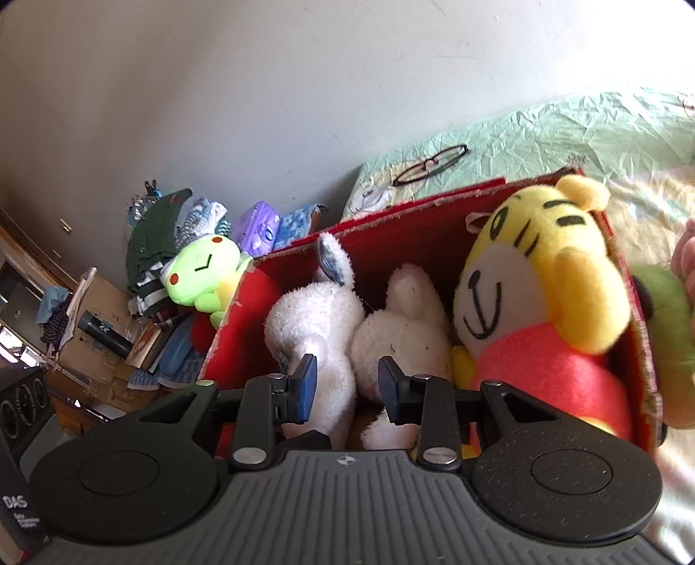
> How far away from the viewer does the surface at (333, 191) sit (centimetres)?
70.8 cm
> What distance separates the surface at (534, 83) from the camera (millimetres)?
399 mm
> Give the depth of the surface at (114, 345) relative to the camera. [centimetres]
74.4 cm
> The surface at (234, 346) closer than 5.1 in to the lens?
no
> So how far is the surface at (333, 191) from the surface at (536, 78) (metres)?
0.488 m
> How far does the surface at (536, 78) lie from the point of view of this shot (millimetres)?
391 mm
